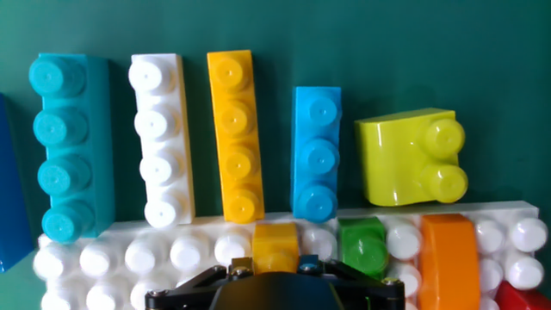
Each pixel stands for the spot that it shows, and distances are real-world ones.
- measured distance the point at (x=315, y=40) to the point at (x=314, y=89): 6 cm
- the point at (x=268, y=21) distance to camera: 30 cm
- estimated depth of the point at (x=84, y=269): 28 cm
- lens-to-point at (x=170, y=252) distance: 29 cm
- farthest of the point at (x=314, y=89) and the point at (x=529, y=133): the point at (x=529, y=133)
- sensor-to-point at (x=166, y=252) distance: 29 cm
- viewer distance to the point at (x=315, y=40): 30 cm
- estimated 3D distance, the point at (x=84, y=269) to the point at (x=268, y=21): 22 cm
